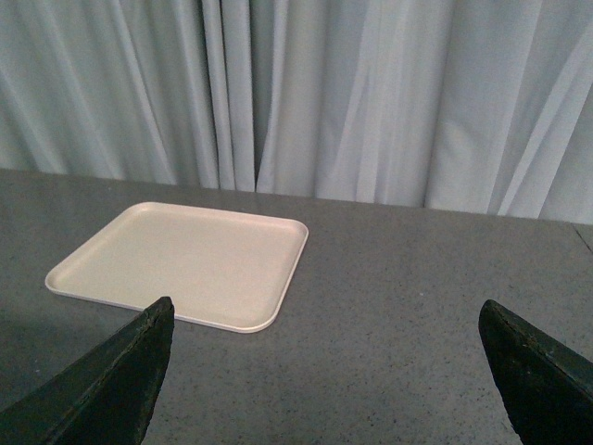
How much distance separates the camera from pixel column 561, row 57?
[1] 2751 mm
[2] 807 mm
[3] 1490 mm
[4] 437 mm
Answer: [4] 437 mm
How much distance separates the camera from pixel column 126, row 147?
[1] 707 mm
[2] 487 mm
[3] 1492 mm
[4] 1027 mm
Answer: [1] 707 mm
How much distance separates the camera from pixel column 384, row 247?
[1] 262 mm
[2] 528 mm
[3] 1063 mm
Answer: [2] 528 mm
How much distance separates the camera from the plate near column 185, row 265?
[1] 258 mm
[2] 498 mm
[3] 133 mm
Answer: [2] 498 mm
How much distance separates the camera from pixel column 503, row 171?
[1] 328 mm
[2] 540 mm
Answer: [2] 540 mm
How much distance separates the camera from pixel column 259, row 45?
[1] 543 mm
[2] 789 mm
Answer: [1] 543 mm
